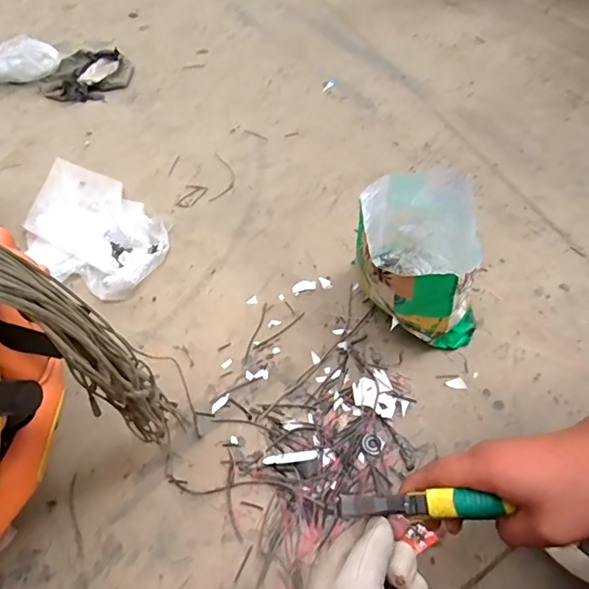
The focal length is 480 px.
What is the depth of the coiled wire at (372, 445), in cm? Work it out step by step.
Edge pixels: (360, 442), (384, 442)
True size ≈ 4.1 cm
Apparent size = 384 − 360 = 24 px
Depth = focal length × true size ÷ apparent size = 480 × 4.1 ÷ 24 = 82.0 cm
